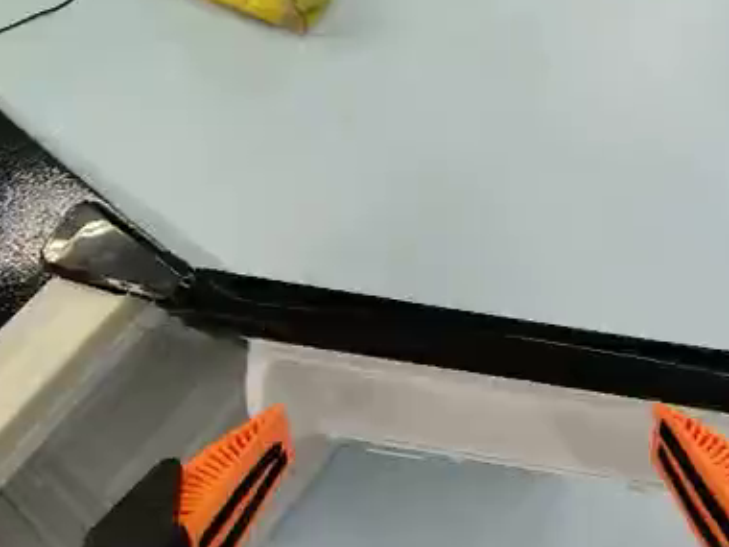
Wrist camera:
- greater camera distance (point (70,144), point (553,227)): Point (70,144)
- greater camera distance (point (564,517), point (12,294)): Point (564,517)
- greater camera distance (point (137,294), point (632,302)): Point (632,302)
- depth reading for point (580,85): 124.4 centimeters
